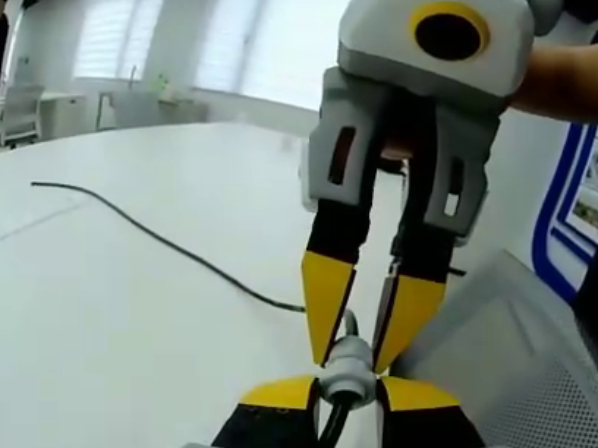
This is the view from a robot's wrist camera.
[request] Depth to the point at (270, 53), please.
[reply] About 243.1 cm
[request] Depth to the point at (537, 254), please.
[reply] About 164.2 cm
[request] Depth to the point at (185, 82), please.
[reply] About 277.7 cm
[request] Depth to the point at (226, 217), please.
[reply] About 57.9 cm
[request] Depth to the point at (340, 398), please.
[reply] About 10.2 cm
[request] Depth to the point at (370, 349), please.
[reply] About 12.4 cm
